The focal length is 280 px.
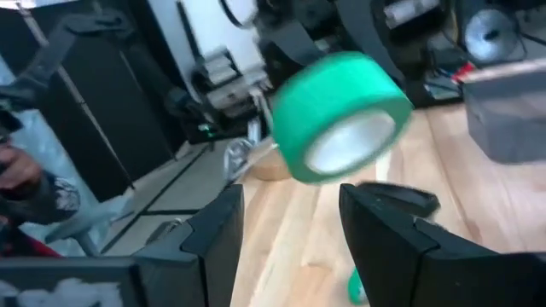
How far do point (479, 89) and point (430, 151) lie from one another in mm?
156

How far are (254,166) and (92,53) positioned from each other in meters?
3.082

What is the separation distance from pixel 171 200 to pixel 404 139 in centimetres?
258.2

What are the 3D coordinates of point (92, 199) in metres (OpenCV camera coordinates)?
(-1.630, 0.413, 2.511)

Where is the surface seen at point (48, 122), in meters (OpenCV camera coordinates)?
(-1.941, -0.273, 2.390)

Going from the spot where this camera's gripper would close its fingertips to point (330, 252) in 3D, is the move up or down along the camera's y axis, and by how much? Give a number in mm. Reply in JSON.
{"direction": "down", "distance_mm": 104}

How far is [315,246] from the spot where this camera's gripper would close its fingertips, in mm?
277

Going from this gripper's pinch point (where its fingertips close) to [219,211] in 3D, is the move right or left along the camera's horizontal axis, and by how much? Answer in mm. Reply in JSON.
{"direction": "left", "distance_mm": 25}

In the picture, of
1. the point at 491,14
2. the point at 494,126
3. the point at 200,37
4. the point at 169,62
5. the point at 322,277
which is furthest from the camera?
the point at 169,62

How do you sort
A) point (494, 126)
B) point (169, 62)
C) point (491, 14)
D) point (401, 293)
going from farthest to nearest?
point (169, 62)
point (491, 14)
point (494, 126)
point (401, 293)

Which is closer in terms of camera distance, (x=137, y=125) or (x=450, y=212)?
(x=450, y=212)

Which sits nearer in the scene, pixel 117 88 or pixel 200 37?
pixel 200 37

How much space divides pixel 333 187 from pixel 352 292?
206mm

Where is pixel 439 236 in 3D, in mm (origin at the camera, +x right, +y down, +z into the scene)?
(41, 20, 68)

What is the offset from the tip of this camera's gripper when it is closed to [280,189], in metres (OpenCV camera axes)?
(0.005, 0.046, 0.396)

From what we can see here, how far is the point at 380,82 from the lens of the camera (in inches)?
3.91

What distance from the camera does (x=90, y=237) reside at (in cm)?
97.4

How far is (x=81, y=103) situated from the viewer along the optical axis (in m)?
2.718

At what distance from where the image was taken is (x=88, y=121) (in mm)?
2777

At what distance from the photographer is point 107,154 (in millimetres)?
2949

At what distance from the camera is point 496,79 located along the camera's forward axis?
19.50 inches

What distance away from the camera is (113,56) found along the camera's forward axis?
3012 millimetres

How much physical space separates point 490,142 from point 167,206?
2.660 m

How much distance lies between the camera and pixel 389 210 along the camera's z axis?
0.084m

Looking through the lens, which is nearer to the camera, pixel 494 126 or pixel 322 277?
pixel 322 277

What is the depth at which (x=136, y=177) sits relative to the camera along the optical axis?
3305 mm

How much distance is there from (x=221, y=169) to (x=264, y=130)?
93.82 inches
